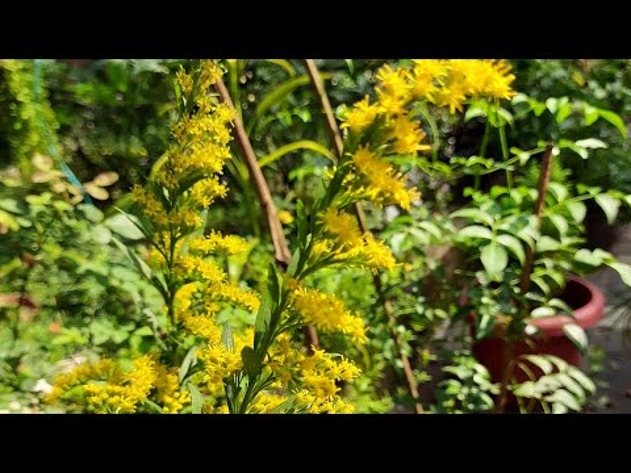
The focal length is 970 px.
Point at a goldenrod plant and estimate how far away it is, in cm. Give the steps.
Pixel: (209, 287)
Opposite edges: (193, 410), (220, 68)
Size in pixels = √((220 − 193)² + (410 − 68)²) = 343 px
Actual size ≈ 34.8 cm
Distance from the camera = focal length × actual size ÷ size in pixels = 970 × 34.8 ÷ 343 = 98.4 cm
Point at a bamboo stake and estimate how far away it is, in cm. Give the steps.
Pixel: (362, 225)
Opposite edges: (309, 59), (420, 411)
Size in pixels = √((420 − 309)² + (411 − 59)²) = 369 px
Actual size ≈ 49.4 cm
Distance from the camera = focal length × actual size ÷ size in pixels = 970 × 49.4 ÷ 369 = 129.9 cm
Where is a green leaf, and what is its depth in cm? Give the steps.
Pixel: (281, 95)
Opposite edges: (249, 125), (329, 74)
Size in pixels = √((329 − 249)² + (125 − 74)²) = 95 px
Actual size ≈ 15.6 cm
Distance from the camera = focal length × actual size ÷ size in pixels = 970 × 15.6 ÷ 95 = 159.3 cm
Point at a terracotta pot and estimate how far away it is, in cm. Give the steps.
Pixel: (547, 333)
Opposite edges: (489, 369), (604, 296)
Size in pixels = √((604 − 489)² + (369 − 296)²) = 136 px
Actual size ≈ 22.2 cm
Distance from the camera = focal length × actual size ÷ size in pixels = 970 × 22.2 ÷ 136 = 158.3 cm
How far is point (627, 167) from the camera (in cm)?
192.0
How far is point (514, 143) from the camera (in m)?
2.11
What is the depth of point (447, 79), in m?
0.89
